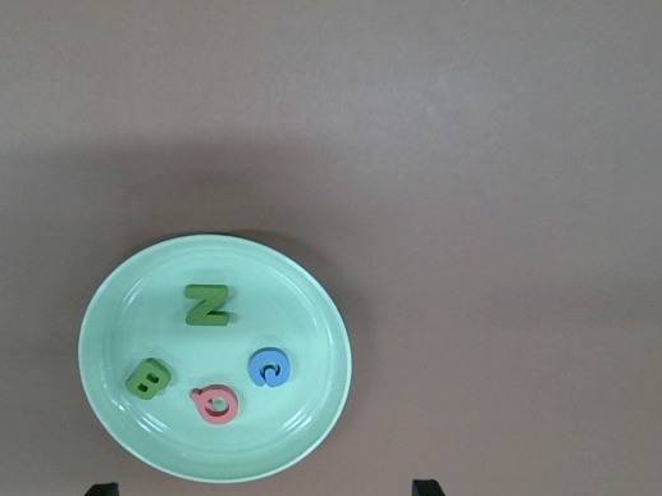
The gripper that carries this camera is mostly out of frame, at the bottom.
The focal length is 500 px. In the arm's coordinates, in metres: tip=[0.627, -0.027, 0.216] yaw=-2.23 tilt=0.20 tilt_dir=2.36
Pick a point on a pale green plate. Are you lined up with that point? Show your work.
Pale green plate: at (279, 308)
Going straight down, the gripper lands at: (288, 300)
Gap right in the picture ≈ -0.007 m
Gap up in the picture ≈ -0.006 m
Picture right, in the arm's axes = (cos(yaw), sin(yaw)) = (cos(-2.23), sin(-2.23)) = (-0.612, -0.790)
Picture up, in the arm's axes = (-sin(yaw), cos(yaw)) = (0.790, -0.612)
Move = gap right × picture right + gap up × picture up = -0.007 × (-0.612, -0.790) + (-0.006) × (0.790, -0.612) = (0.000, 0.009) m
Goal = tip + move = (0.627, -0.027) + (0.000, 0.009) = (0.627, -0.018) m
Length of the move = √(0.000² + 0.009²) = 0.009 m
Lined up (within 0.02 m)? 0.009 < 0.02, so yes
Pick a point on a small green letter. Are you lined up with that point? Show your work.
Small green letter: at (202, 314)
Going straight down, the gripper lands at: (288, 300)
Gap right in the picture ≈ -0.062 m
Gap up in the picture ≈ -0.009 m
Picture right, in the arm's axes = (cos(yaw), sin(yaw)) = (cos(-2.23), sin(-2.23)) = (-0.612, -0.790)
Picture up, in the arm's axes = (-sin(yaw), cos(yaw)) = (0.790, -0.612)
Move = gap right × picture right + gap up × picture up = -0.062 × (-0.612, -0.790) + (-0.009) × (0.790, -0.612) = (0.031, 0.054) m
Goal = tip + move = (0.627, -0.027) + (0.031, 0.054) = (0.658, 0.027) m
Length of the move = √(0.031² + 0.054²) = 0.062 m
Lined up (within 0.02 m)? 0.062 ≥ 0.02, so no
